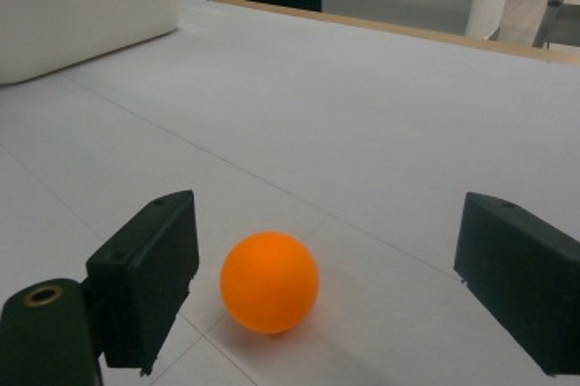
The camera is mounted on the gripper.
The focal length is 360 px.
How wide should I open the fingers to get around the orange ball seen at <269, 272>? 3.7 centimeters
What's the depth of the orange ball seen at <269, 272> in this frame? 13.1 centimeters
